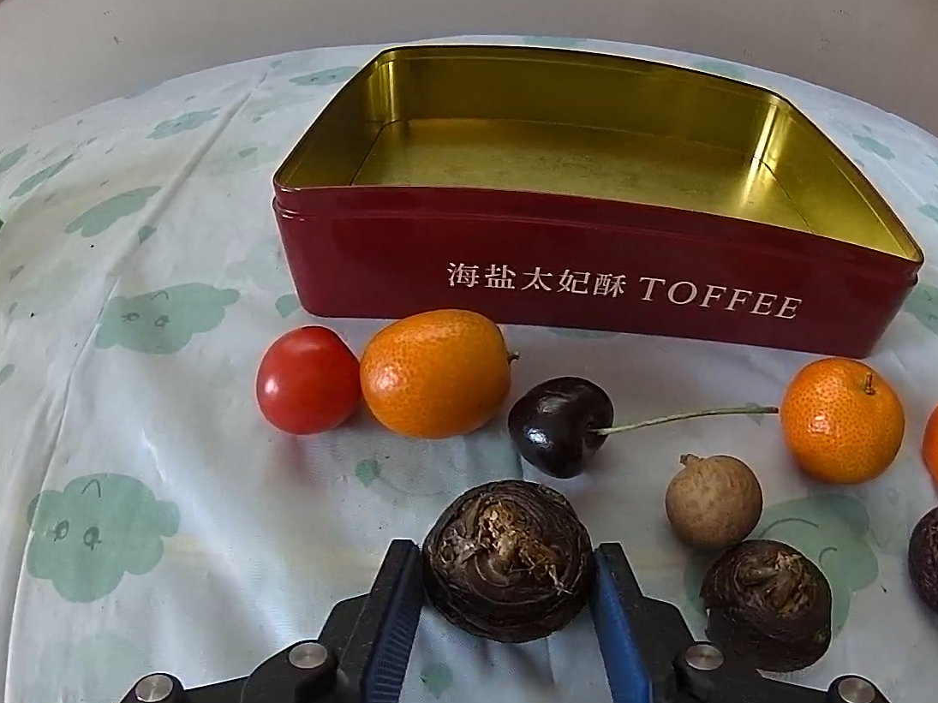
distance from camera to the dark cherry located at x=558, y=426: 131 millimetres.
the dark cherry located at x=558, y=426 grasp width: 23 millimetres.
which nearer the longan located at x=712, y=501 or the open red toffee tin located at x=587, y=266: The longan.
